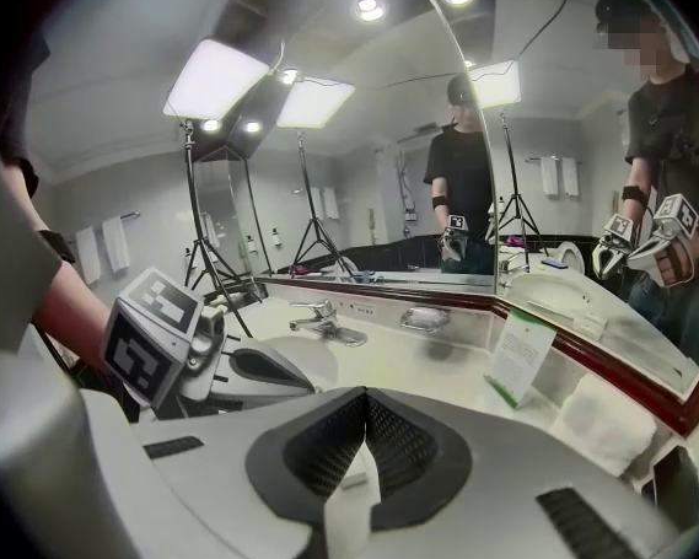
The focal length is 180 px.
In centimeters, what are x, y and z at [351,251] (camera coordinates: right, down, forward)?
(3.0, -37.5, 243.5)

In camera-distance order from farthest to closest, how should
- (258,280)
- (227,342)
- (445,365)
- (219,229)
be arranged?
(219,229)
(258,280)
(445,365)
(227,342)

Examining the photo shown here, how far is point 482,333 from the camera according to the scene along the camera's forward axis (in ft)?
1.09

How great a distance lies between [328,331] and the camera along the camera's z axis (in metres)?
0.57

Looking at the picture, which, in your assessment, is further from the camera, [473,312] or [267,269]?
[267,269]

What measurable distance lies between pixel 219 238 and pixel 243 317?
1.28 m

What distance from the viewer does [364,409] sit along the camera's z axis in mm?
94

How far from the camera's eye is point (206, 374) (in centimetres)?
12.3

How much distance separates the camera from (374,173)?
1961 mm

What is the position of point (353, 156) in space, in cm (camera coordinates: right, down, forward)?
(1.8, -149.0, 203.4)

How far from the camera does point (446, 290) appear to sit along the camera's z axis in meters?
0.39

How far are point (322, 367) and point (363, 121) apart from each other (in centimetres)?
234.6

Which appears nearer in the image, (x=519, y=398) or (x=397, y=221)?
(x=519, y=398)

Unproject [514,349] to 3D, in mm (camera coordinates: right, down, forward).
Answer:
(264, 111, 217)

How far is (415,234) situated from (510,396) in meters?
2.58

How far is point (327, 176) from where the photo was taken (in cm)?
210.7

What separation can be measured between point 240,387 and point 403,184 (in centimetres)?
266.4

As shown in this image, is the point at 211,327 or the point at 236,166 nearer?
the point at 211,327

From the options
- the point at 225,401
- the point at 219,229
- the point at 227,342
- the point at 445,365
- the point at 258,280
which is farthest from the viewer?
the point at 219,229

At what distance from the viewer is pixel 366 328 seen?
562 mm

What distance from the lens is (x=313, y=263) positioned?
211.4 cm

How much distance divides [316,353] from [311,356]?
19 millimetres

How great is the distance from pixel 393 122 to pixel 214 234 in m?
2.28
